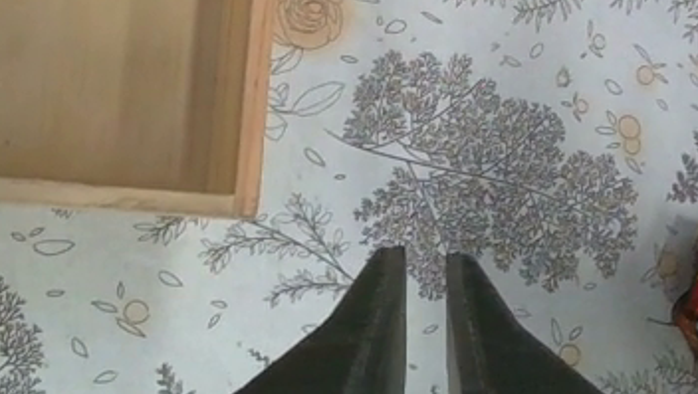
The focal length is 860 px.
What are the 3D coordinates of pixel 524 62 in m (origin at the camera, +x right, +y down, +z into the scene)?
(0.068, -0.052, 0.325)

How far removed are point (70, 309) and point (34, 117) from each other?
59 millimetres

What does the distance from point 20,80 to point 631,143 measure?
227 mm

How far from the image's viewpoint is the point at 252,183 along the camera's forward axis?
0.240m

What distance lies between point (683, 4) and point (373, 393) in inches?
12.35

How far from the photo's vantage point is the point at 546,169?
0.327m

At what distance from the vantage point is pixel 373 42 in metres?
0.305

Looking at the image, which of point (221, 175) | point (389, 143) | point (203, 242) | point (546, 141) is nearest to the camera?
point (221, 175)

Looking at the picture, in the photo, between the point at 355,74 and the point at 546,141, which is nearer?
the point at 355,74

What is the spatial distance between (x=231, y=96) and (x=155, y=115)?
33 mm

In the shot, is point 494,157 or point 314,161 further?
point 494,157

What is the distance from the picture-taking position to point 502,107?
0.321 metres

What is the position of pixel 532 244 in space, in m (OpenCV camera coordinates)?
(0.071, 0.018, 0.325)

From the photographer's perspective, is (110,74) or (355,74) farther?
(355,74)

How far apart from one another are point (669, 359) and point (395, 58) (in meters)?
0.170

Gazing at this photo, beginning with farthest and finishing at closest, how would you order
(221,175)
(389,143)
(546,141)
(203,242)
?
1. (546,141)
2. (389,143)
3. (203,242)
4. (221,175)

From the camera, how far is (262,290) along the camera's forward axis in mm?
290

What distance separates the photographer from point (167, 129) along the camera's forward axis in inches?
10.94

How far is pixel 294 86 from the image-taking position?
29.5cm

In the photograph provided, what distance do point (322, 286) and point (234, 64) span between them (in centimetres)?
8.4

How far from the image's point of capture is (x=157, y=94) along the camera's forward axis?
0.277 m

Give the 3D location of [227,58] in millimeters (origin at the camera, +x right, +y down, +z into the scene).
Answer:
(-37, -43, 267)

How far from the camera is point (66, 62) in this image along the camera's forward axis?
10.57 inches
